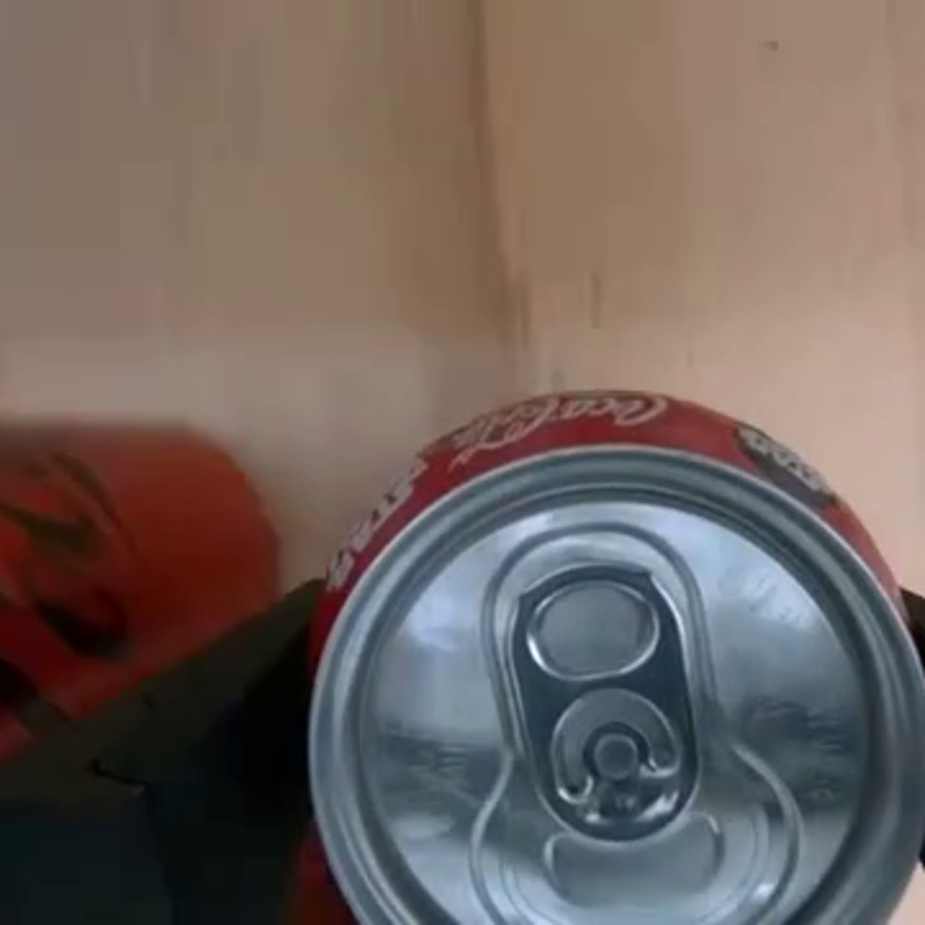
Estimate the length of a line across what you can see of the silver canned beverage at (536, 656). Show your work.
True size ≈ 5.6 cm
Opposite edges: (317, 655), (915, 660)
Size in the image = √((915 - 317)² + (660 - 655)²) = 598 px
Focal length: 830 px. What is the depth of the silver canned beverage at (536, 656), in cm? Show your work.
Depth = focal length × true size / size in the image = 830 × 5.6 / 598 = 7.8 cm
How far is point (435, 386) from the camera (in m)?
0.199
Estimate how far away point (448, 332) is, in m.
0.198
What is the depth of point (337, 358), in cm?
19.9
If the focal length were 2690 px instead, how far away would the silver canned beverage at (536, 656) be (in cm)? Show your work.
Depth = focal length × true size / size in the image = 2690 × 5.6 / 598 = 25.2 cm
